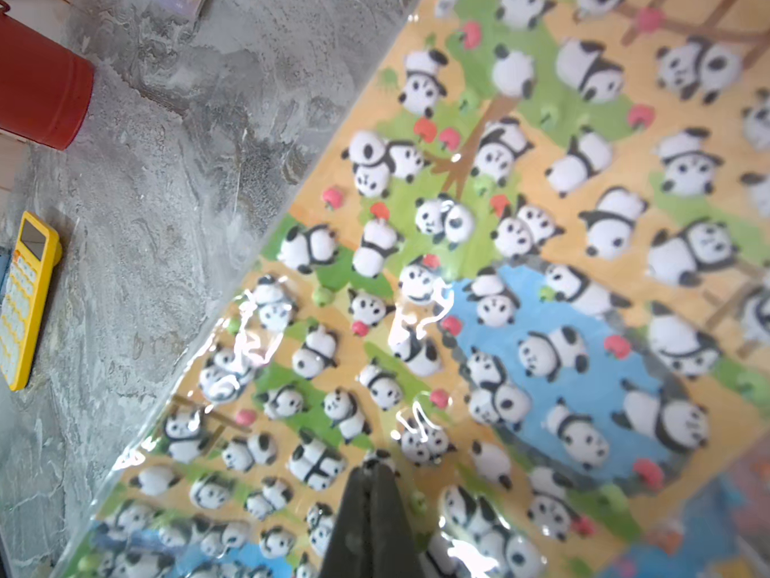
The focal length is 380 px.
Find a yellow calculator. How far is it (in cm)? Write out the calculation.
Pixel: (38, 252)
Edges: (4, 376), (45, 224)
Apparent size = sqrt((45 - 4)^2 + (376 - 224)^2) = 157 px
Actual size: about 14.2 cm
Depth = focal length * actual size / apparent size = 380 * 14.2 / 157 = 34.4 cm
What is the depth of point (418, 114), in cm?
9.1
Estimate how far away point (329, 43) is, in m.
0.20
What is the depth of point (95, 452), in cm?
26.7
